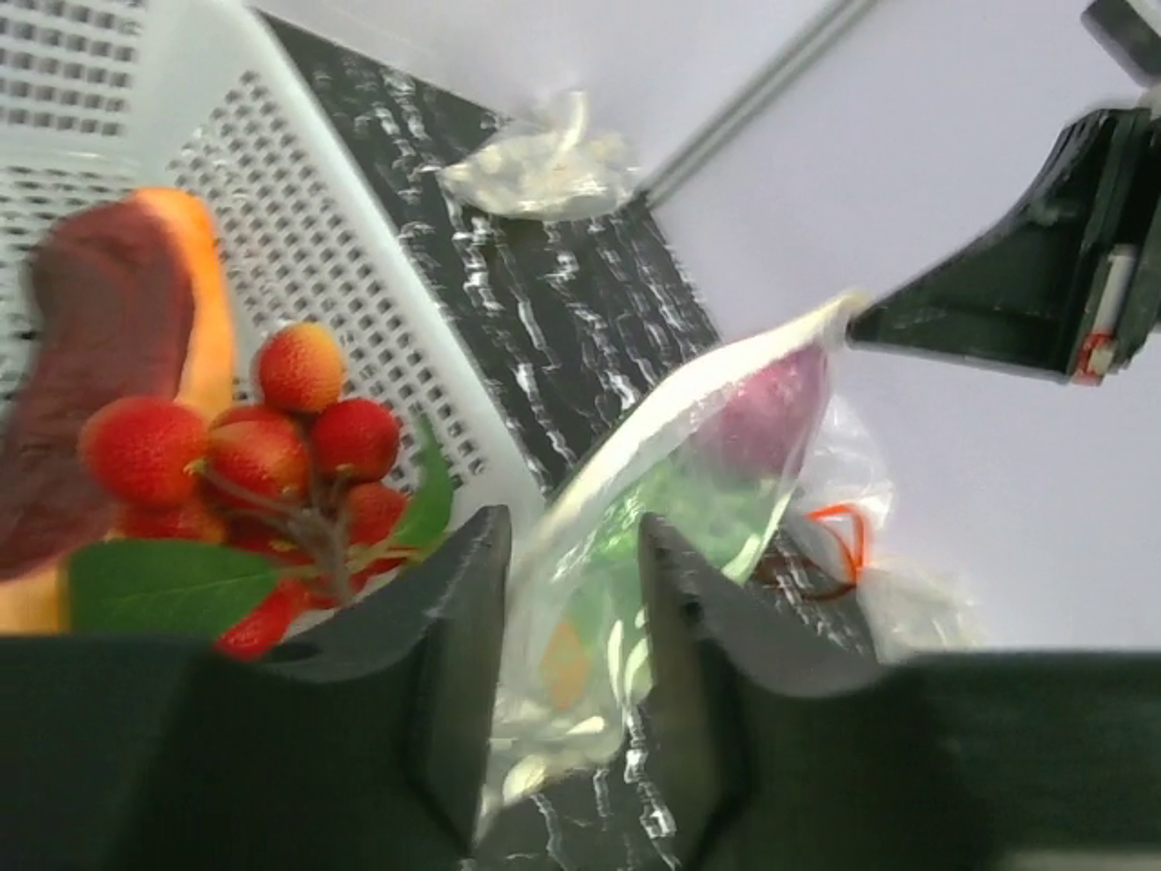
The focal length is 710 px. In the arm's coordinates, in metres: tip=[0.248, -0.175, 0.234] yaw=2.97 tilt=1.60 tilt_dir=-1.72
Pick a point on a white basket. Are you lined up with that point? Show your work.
White basket: at (127, 95)
Going straight down, the gripper lands at: (208, 785)
Error right in the image ≈ -0.167 m
Error up in the image ≈ 0.297 m
Image right, in the arm's axes = (cos(yaw), sin(yaw)) = (cos(2.97), sin(2.97)) = (-0.985, 0.171)
Image up, in the arm's axes = (-sin(yaw), cos(yaw)) = (-0.171, -0.985)
Move = error right × image right + error up × image up = -0.167 × (-0.985, 0.171) + 0.297 × (-0.171, -0.985) = (0.114, -0.321) m
New position = tip + move = (0.248, -0.175) + (0.114, -0.321) = (0.362, -0.496) m
Length of the move = √(0.114² + (-0.321)²) = 0.341 m
Lined up (within 0.02 m)? 0.341 ≥ 0.02, so no
